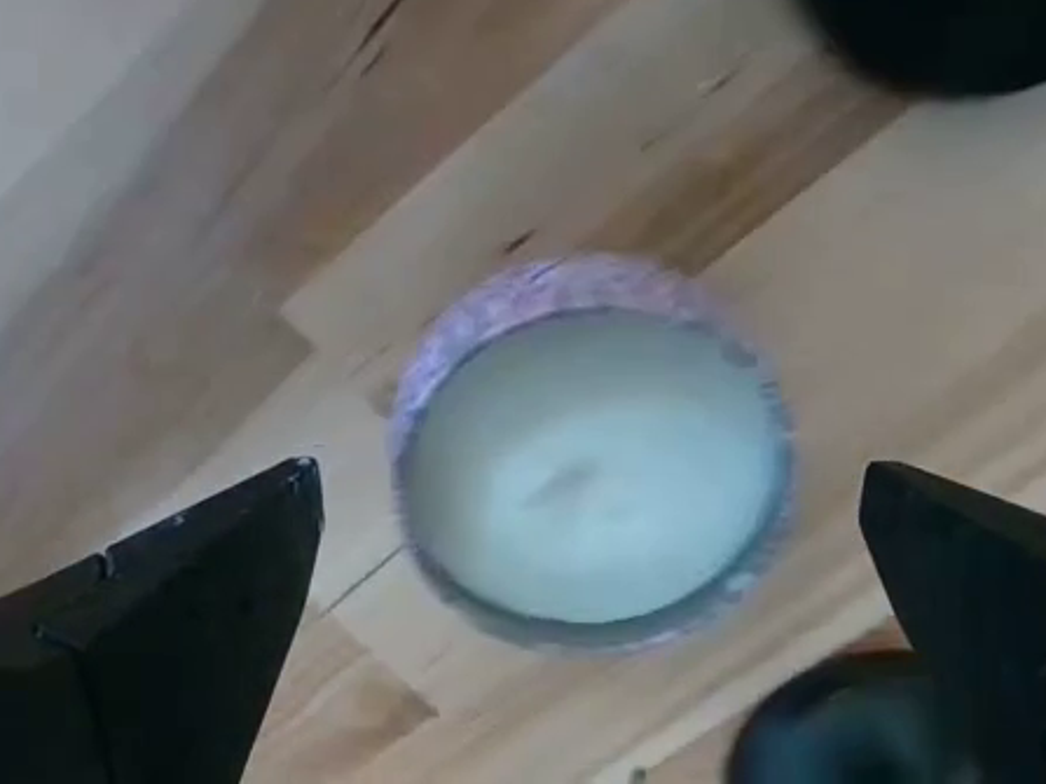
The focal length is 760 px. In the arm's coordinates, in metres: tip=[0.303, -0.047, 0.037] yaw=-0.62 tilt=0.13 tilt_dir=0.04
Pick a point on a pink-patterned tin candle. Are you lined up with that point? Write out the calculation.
Pink-patterned tin candle: at (590, 424)
Going straight down, the gripper lands at: (581, 480)
Offset right in the picture ~ 0.002 m
Offset up in the picture ~ 0.010 m
Picture right, in the arm's axes = (cos(yaw), sin(yaw)) = (cos(-0.62), sin(-0.62)) = (0.814, -0.581)
Picture up, in the arm's axes = (-sin(yaw), cos(yaw)) = (0.581, 0.814)
Move = offset right * picture right + offset up * picture up = 0.002 * (0.814, -0.581) + 0.010 * (0.581, 0.814) = (0.007, 0.007) m
New position = tip + move = (0.303, -0.047) + (0.007, 0.007) = (0.310, -0.040) m
Length of the move = sqrt(0.007**2 + 0.007**2) = 0.010 m
Lined up (within 0.02 m)? 0.010 < 0.02, so yes
